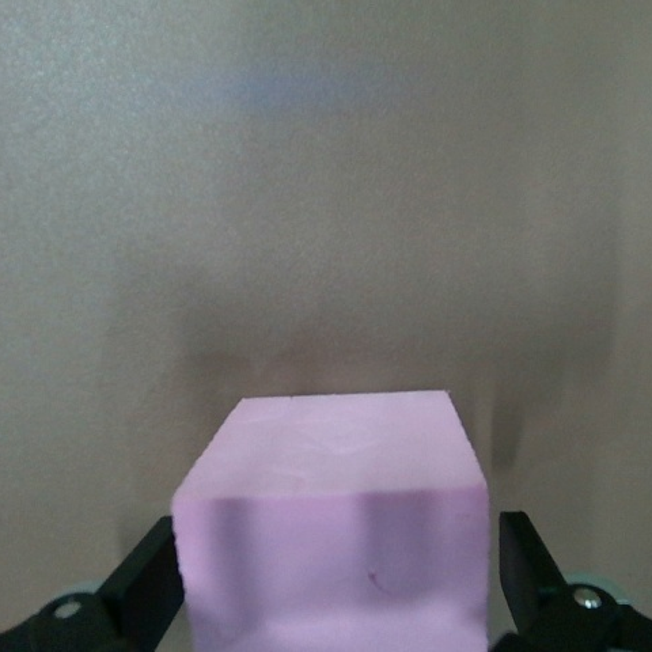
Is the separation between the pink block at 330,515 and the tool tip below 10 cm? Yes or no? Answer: Yes.
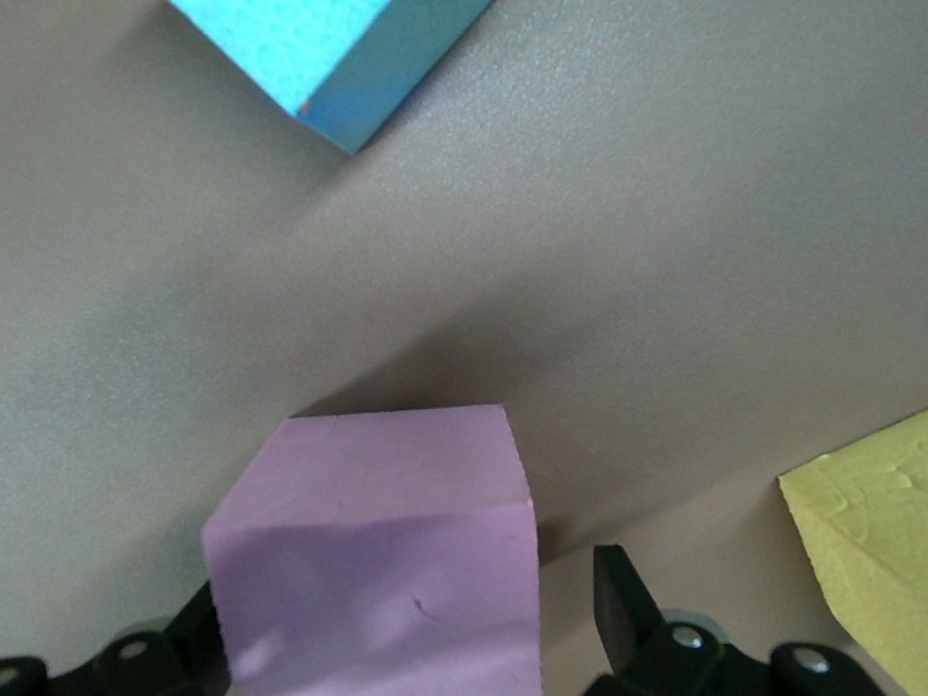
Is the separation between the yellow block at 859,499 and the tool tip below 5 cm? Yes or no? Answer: No.
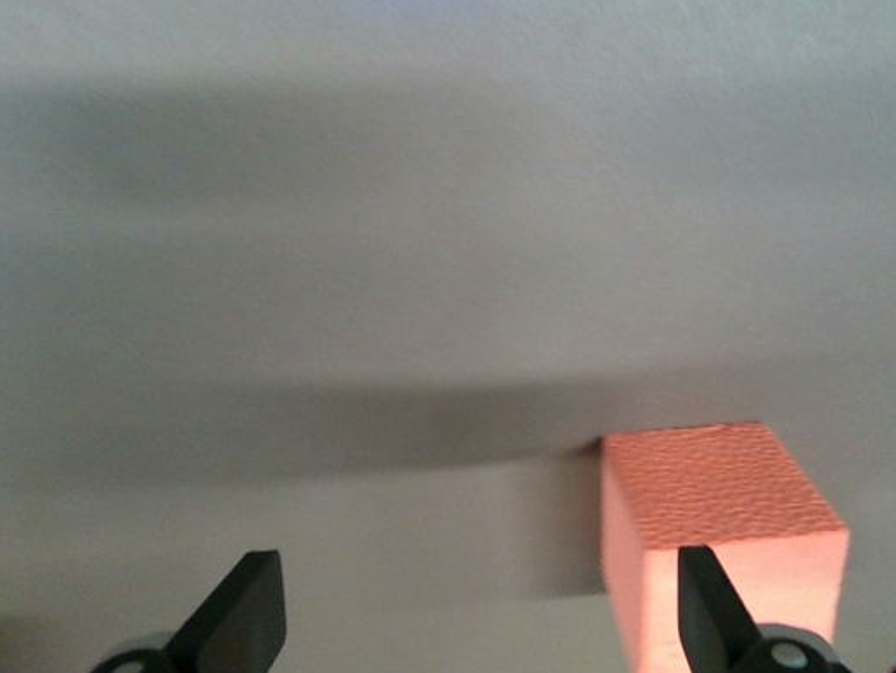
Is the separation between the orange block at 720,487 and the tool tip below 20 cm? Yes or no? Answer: Yes.
